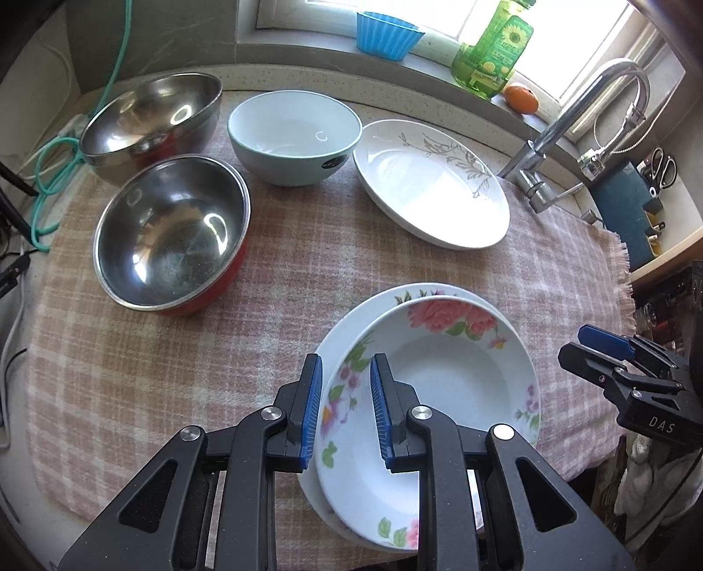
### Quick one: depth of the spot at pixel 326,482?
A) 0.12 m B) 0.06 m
A

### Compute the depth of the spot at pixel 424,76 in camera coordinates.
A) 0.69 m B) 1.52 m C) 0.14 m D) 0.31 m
D

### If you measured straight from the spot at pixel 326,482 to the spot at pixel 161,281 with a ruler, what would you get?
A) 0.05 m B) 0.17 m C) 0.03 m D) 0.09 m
B

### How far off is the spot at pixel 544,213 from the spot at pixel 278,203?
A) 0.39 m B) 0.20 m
A

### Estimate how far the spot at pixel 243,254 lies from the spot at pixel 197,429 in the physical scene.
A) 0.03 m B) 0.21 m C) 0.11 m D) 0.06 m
C

